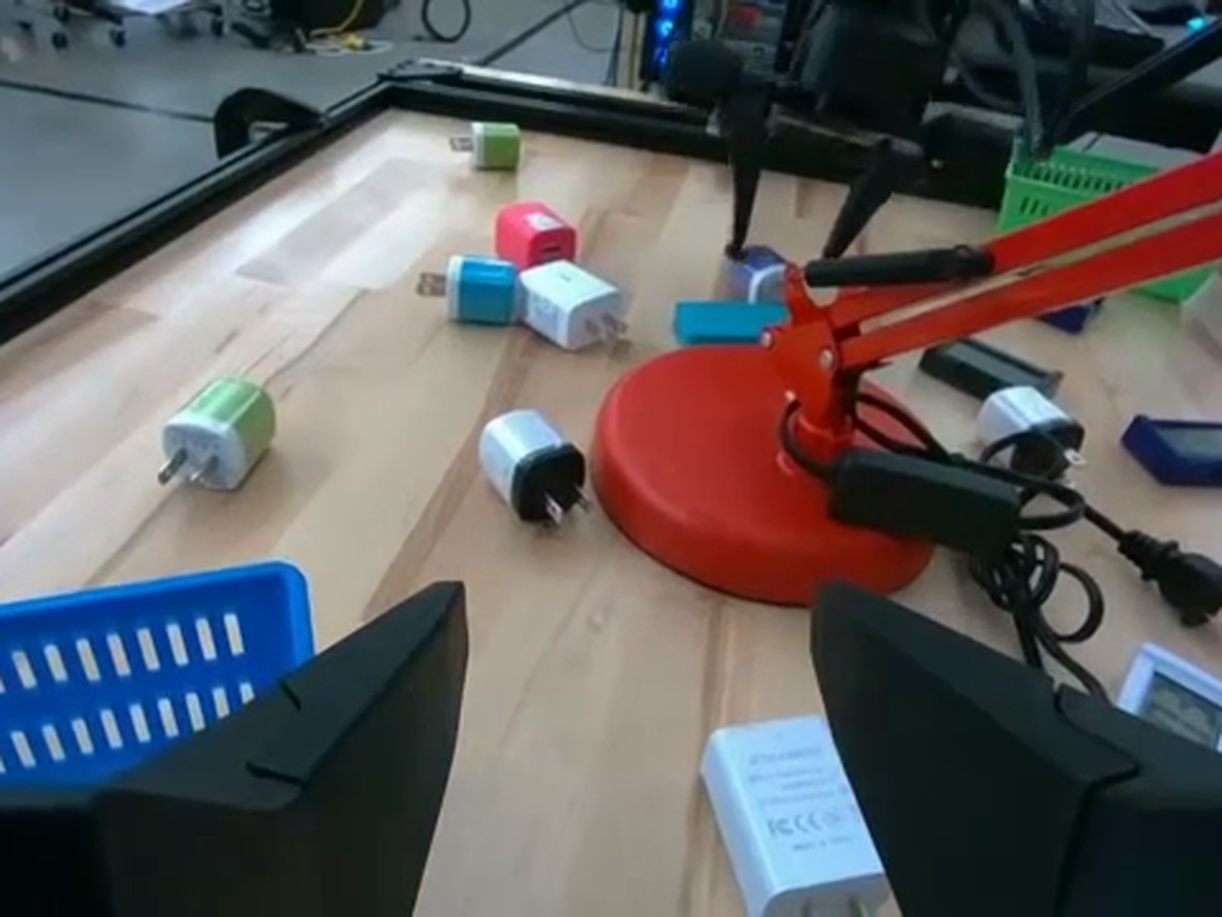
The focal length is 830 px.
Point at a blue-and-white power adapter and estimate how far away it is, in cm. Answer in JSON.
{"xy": [477, 284], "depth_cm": 42.5}
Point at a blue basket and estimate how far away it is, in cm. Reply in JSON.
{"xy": [31, 691], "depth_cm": 20.6}
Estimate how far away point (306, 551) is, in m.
0.30
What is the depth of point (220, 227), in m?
0.51
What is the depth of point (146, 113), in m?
3.06
